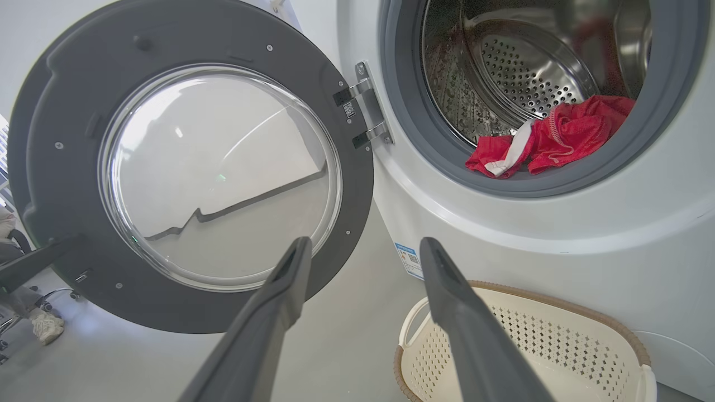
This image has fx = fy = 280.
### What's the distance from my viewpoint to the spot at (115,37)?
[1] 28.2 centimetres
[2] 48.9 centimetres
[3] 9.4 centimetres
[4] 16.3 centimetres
1

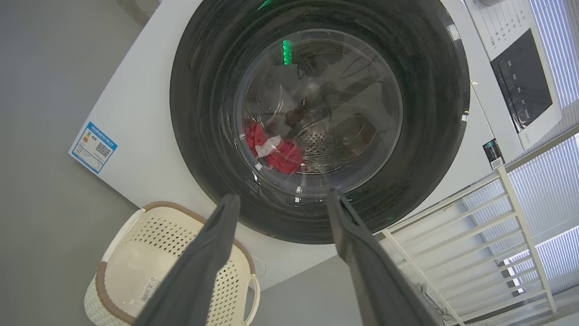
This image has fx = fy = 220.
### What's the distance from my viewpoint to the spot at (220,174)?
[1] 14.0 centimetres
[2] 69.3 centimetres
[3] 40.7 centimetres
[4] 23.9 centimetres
3

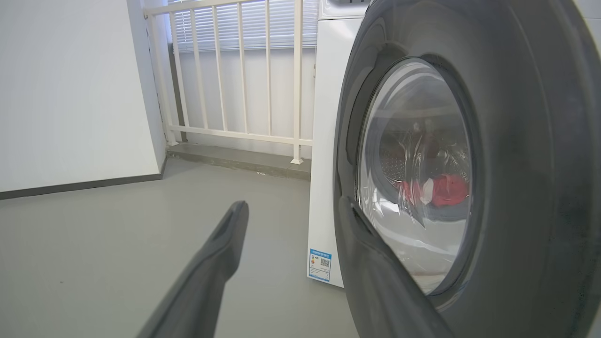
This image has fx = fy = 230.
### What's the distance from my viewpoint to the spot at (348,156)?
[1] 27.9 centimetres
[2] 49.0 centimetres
2

